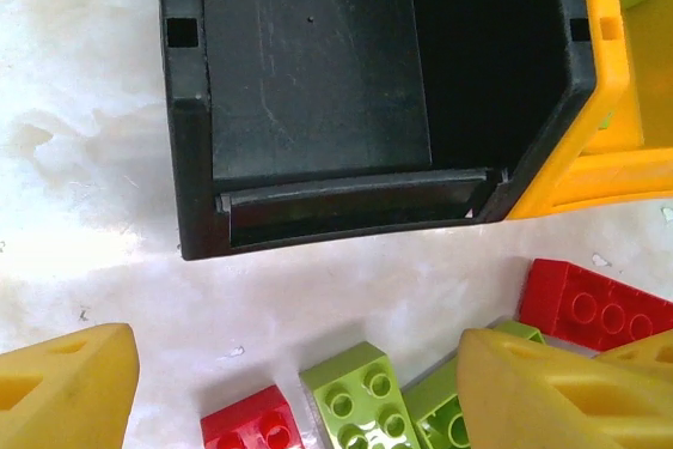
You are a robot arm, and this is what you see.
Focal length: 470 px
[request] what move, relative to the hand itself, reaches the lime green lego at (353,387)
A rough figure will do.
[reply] Go 21 mm right, 72 mm down and 52 mm forward.
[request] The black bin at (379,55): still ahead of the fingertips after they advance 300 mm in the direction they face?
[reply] Nope.
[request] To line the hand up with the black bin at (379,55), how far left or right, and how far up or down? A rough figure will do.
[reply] Needs 35 mm right and 31 mm up to point at the black bin at (379,55).
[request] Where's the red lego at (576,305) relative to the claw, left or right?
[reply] My answer: right.
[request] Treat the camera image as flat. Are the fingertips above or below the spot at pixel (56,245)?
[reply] In the camera image, the fingertips are below the spot at pixel (56,245).
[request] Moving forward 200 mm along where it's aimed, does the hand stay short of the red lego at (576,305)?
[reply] Nope.
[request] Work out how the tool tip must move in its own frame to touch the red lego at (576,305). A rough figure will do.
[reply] In the gripper's frame, the offset from the fingertips to the red lego at (576,305) is 119 mm right, 64 mm down and 86 mm forward.
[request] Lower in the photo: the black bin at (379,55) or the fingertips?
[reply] The fingertips are lower in the photo.
